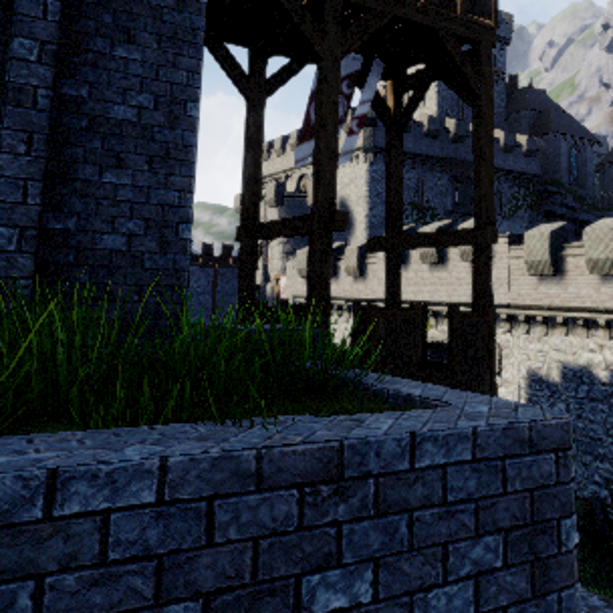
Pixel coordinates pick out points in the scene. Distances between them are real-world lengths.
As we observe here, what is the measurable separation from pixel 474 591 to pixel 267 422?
144 centimetres

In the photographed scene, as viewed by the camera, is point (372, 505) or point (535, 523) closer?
point (372, 505)

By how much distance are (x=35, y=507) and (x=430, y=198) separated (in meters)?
53.0

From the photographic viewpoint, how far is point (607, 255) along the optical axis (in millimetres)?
24768

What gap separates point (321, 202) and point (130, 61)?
4.42m

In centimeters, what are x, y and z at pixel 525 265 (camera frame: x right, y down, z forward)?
(972, -202, 2885)

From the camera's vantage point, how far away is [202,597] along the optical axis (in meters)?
2.92

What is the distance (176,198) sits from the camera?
24.9 feet

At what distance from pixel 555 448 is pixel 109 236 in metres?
5.12

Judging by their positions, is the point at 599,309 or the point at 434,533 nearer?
the point at 434,533

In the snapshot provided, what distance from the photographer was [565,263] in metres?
27.0

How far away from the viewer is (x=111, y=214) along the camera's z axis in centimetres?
721

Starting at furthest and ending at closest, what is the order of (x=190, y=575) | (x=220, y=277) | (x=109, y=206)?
(x=220, y=277)
(x=109, y=206)
(x=190, y=575)

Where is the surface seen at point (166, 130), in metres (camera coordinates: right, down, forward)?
(-1.68, -2.13, 7.46)

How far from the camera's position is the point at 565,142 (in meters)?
61.6

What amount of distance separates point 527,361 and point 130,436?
93.7 feet

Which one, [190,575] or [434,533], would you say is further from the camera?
[434,533]

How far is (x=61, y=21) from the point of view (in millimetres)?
6770

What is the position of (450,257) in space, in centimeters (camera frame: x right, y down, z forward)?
(731, -271, 3285)

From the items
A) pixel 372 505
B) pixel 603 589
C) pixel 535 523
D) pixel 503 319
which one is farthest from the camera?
pixel 503 319

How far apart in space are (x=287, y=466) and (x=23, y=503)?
3.61ft

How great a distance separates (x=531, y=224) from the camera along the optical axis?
195 feet

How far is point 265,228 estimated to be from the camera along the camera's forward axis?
42.1ft
